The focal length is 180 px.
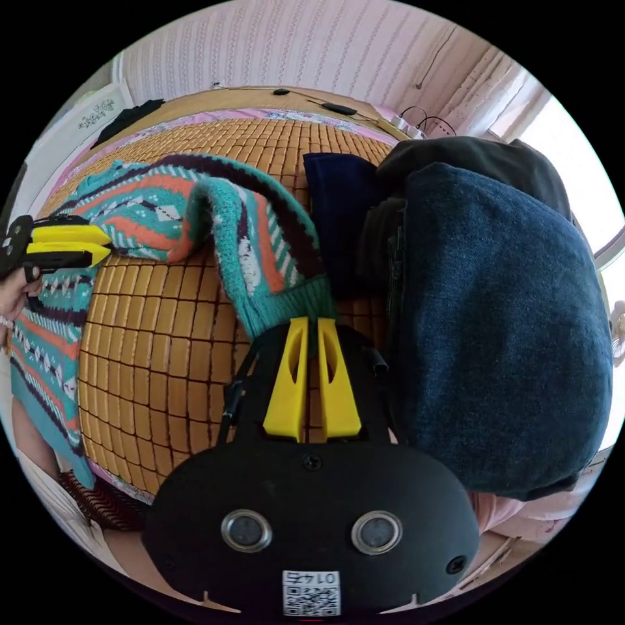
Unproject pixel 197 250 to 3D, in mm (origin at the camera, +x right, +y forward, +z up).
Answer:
(-141, 187, 82)

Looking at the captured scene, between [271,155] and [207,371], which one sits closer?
[207,371]

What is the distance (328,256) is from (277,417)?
17.9 cm

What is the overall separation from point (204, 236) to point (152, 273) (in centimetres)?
8.5

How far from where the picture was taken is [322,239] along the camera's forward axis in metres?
0.204

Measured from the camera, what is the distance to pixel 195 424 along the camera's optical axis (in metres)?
0.142

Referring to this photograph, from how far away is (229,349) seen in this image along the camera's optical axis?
6.65 inches

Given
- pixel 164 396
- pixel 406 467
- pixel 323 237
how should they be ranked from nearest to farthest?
1. pixel 406 467
2. pixel 164 396
3. pixel 323 237

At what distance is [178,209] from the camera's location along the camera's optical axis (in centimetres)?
17.2

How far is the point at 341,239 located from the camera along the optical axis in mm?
203

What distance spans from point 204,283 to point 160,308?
0.059 m

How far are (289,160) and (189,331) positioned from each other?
0.342 metres

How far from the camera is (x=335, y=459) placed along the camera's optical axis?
4.4 centimetres

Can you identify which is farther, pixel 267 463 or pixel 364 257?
pixel 364 257

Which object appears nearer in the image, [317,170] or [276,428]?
[276,428]

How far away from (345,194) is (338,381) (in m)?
0.233

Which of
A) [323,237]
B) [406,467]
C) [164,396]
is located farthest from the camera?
[323,237]

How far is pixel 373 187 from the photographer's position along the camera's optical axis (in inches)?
8.32

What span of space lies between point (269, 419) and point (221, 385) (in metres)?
0.125

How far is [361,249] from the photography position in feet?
0.643

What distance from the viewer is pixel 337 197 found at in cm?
20.8

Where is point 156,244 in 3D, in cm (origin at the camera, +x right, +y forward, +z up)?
(-18.9, 16.0, 8.9)

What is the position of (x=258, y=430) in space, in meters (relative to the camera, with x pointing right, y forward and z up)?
(-0.021, 0.058, -0.040)
